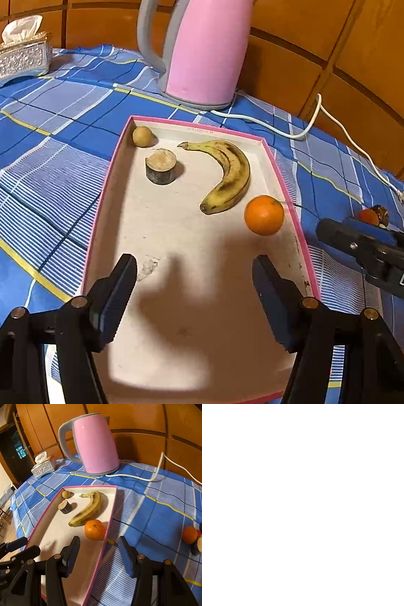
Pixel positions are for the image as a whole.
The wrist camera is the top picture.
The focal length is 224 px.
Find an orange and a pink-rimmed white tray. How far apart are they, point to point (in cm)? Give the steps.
Orange: at (263, 215), depth ≈ 20.5 cm
Pink-rimmed white tray: at (181, 258), depth ≈ 18.9 cm
Gap in the image plane ≈ 8.5 cm
Depth gap = 20.5 − 18.9 = 1.6 cm
Straight-line distance = √(gap in the image plane² + depth gap²) = √(8.5² + 1.6²) = 8.6 cm
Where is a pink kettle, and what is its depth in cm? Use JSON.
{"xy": [203, 40], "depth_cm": 27.0}
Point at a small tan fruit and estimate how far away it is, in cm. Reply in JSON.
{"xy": [142, 135], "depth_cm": 25.6}
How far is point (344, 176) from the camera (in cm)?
36.6
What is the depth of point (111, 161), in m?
0.20
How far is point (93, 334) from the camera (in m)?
0.06
